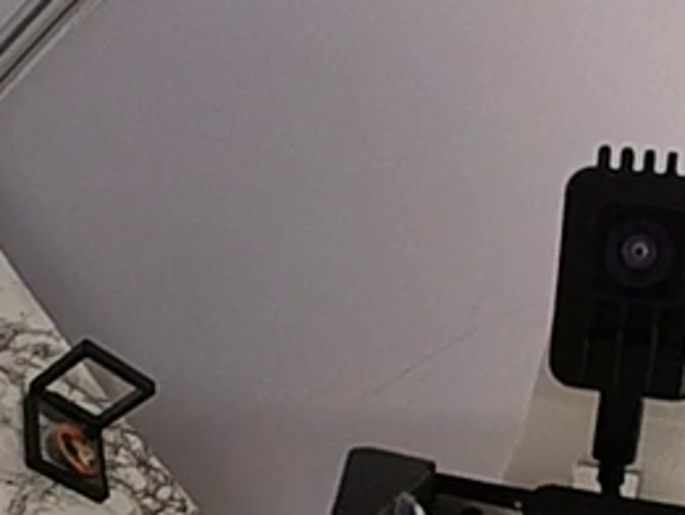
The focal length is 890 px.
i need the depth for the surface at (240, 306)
Depth: 74.5 cm.
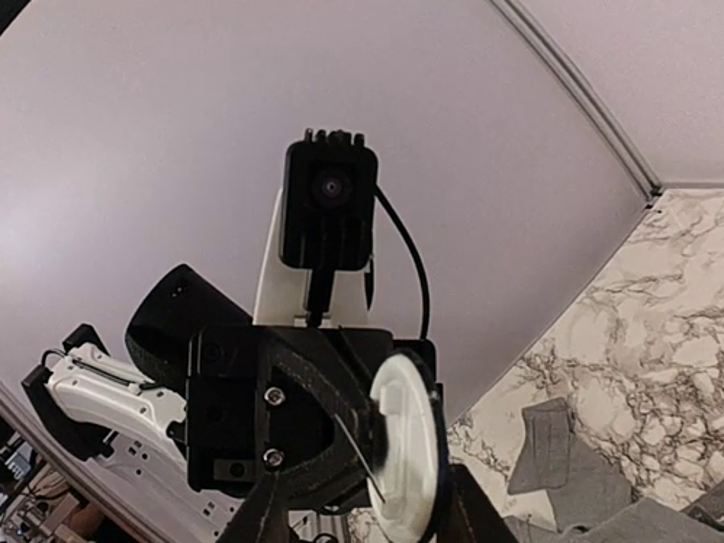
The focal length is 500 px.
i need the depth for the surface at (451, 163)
Depth: 72.2 cm.
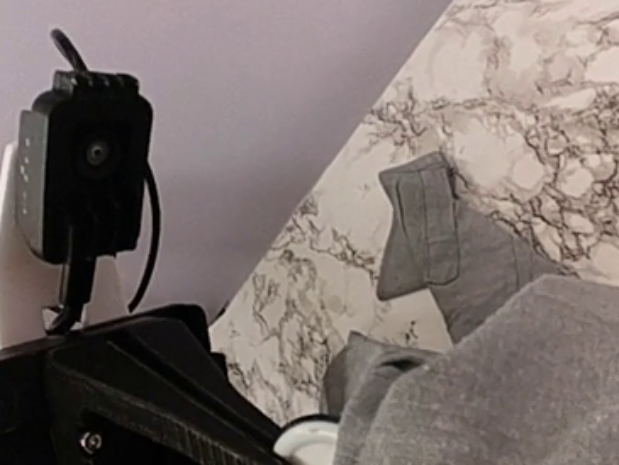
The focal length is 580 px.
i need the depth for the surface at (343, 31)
Depth: 63.9 cm.
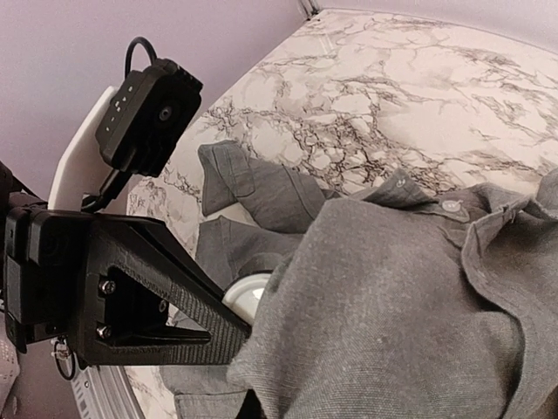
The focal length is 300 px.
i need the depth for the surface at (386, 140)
Depth: 31.7 cm.
